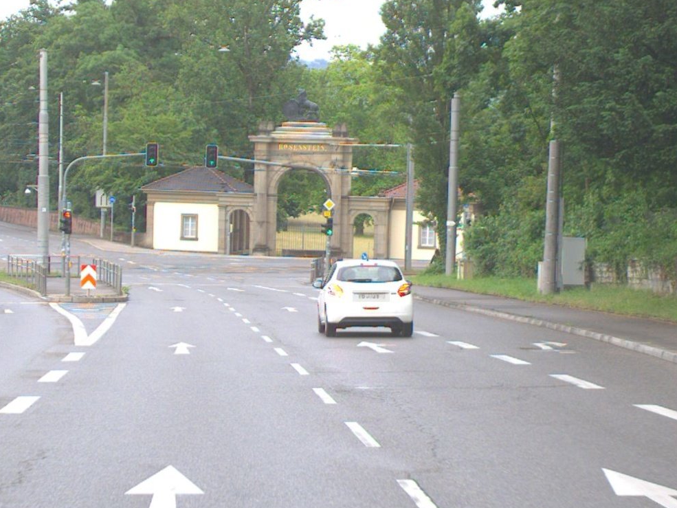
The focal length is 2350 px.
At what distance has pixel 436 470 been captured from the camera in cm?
1753

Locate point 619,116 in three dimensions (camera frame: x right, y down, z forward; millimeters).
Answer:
(5911, -2874, 49758)

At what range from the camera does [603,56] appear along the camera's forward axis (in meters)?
52.2

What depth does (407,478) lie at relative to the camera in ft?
54.9

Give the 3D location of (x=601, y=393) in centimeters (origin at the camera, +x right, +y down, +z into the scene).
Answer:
(313, 165, 2816)

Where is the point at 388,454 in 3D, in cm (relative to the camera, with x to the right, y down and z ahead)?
(40, 160, 1887)

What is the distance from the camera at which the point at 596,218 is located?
78.6 meters

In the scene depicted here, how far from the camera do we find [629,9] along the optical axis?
167ft

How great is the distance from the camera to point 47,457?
18.3 m

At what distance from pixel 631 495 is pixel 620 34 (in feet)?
117

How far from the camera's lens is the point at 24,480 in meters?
16.5

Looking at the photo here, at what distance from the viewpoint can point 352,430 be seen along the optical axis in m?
21.6

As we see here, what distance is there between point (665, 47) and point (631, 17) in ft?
3.17

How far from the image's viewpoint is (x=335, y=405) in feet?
84.1
